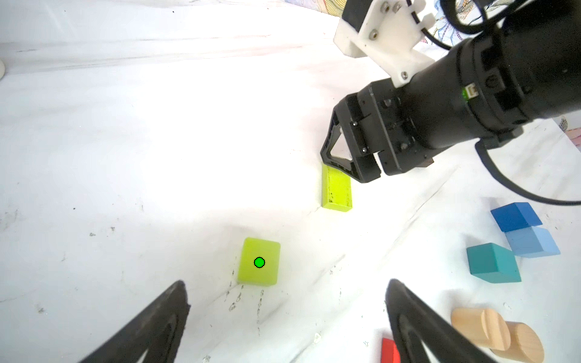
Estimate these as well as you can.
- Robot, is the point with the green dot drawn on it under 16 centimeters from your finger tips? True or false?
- True.
